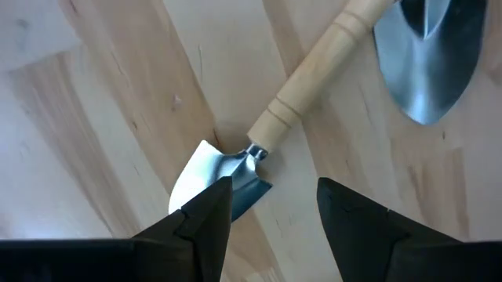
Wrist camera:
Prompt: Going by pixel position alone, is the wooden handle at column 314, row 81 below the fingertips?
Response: No.

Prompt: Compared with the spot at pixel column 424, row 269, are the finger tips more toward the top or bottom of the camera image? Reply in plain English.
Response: The finger tips are nearer the top of the camera image than the spot at pixel column 424, row 269.

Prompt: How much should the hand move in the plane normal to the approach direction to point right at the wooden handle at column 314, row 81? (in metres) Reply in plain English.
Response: In the gripper's own frame, pointing the fingers straight at the wooden handle at column 314, row 81 calls for a shift of 0.019 metres to the right and 0.042 metres up.

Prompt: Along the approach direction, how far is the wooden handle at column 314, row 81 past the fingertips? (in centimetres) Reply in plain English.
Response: Along the gripper's pointing direction, the wooden handle at column 314, row 81 lies ahead of the fingertips by 2.7 centimetres.

